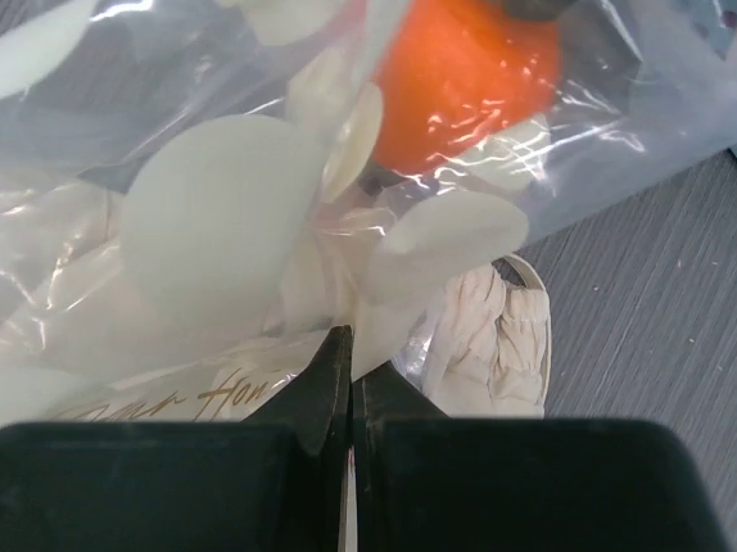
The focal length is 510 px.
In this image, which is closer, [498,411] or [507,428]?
[507,428]

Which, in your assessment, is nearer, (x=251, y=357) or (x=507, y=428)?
(x=507, y=428)

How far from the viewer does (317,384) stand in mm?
99

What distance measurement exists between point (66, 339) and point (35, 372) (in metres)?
0.014

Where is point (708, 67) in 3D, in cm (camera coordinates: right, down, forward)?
(16.6, -10.2, 24.7)

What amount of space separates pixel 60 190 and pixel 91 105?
0.033m

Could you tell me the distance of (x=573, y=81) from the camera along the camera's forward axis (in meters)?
0.236

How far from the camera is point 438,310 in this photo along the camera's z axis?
7.04 inches

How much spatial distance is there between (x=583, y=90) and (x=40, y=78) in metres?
0.226

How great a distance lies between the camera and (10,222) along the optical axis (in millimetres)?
164

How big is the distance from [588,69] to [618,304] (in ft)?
0.375

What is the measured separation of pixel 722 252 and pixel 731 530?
0.160m

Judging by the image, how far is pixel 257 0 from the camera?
0.603 feet

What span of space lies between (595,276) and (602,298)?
0.47 inches

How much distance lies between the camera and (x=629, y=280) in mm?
253

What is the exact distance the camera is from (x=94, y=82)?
0.177 metres

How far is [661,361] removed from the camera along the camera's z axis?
263 millimetres

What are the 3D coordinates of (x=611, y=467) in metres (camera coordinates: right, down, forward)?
(0.016, 0.013, 0.033)

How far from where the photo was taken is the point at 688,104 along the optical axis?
0.834 ft

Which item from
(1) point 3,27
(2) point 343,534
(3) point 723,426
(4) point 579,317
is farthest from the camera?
(3) point 723,426

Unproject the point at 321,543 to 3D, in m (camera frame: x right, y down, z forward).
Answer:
(-0.006, 0.035, 0.064)

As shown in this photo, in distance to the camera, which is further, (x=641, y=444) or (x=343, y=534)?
(x=343, y=534)

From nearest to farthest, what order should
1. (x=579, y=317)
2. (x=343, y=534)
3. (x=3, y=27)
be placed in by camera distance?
(x=343, y=534)
(x=3, y=27)
(x=579, y=317)
